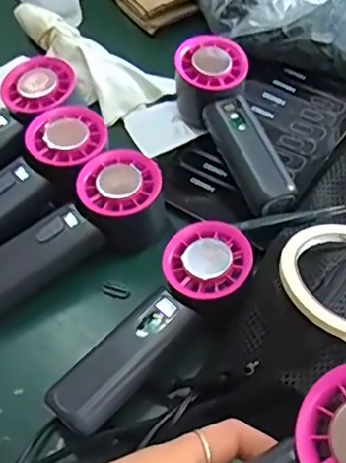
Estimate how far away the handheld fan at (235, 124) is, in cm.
46.7
